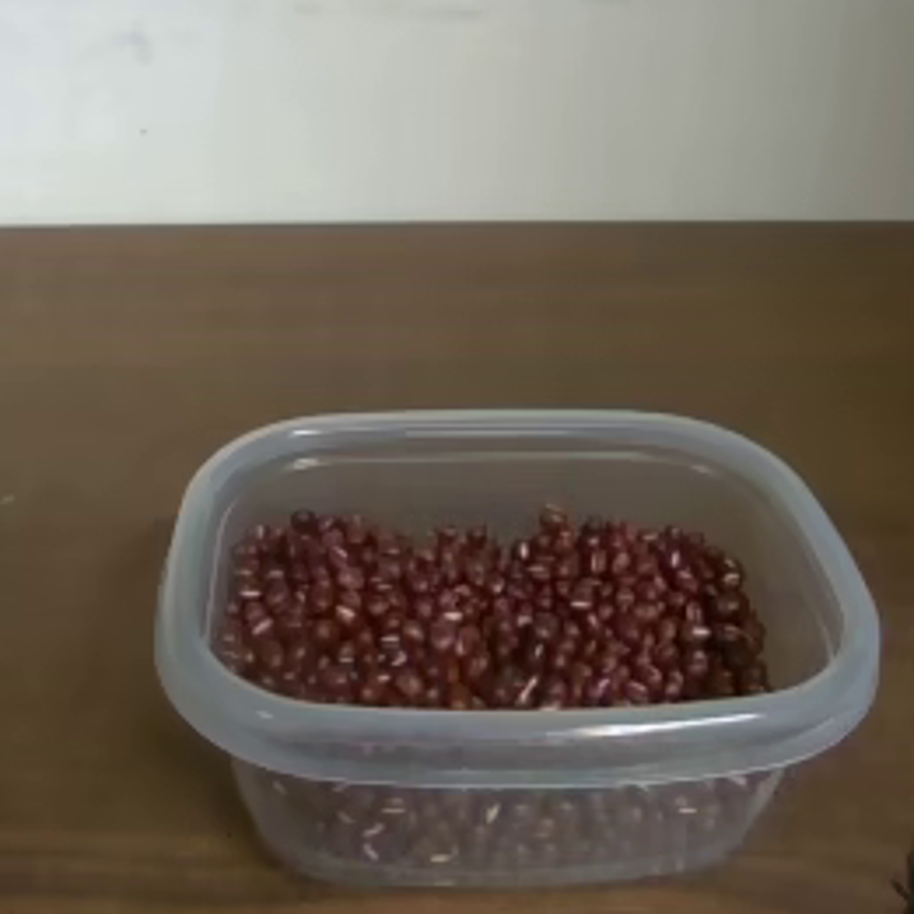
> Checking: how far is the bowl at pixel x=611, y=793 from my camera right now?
24.4 cm.
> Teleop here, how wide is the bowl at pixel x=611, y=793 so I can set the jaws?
15.3 cm.
